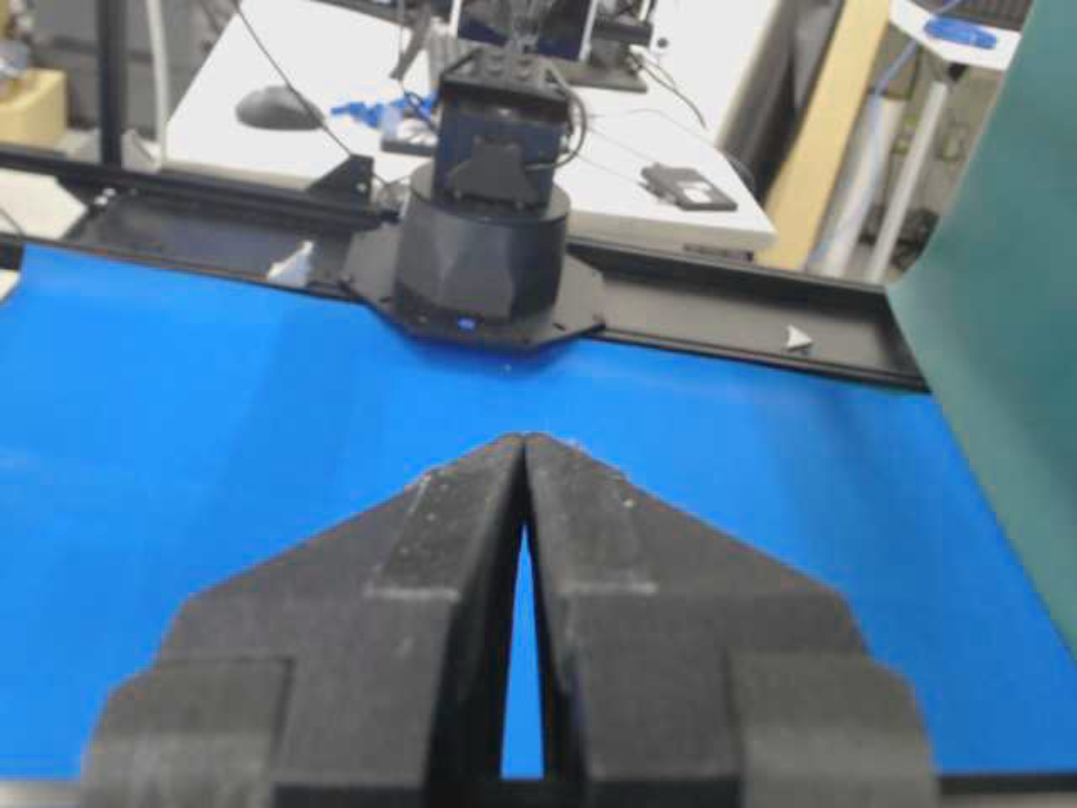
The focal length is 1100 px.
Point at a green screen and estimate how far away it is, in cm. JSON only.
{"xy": [1003, 318], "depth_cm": 75.3}
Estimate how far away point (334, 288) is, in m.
0.79
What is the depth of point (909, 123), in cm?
218.1
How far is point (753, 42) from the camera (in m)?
1.77
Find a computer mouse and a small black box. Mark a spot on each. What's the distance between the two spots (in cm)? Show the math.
Computer mouse: pixel (278, 110), depth ≈ 119.4 cm
Small black box: pixel (685, 186), depth ≈ 119.7 cm
Gap across the image ≈ 45.2 cm
Depth gap = 119.7 - 119.4 = 0.3 cm
Straight-line distance = √(gap across the image² + depth gap²) = √(45.2² + 0.3²) = 45.2 cm
